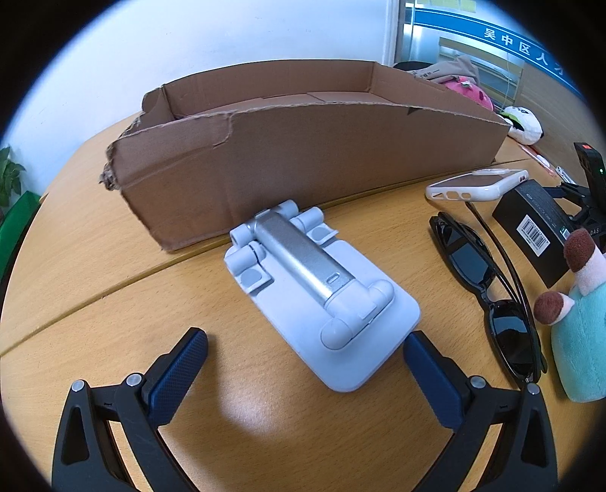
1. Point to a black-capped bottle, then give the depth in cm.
Not in this picture
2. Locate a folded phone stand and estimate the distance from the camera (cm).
(316, 293), 11.0cm
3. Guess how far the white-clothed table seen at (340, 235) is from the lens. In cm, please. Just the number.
Not in frame
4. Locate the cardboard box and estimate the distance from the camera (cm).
(303, 151), 11.3cm
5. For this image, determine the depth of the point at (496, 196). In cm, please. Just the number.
12.5
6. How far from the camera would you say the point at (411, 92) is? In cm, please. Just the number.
32.1
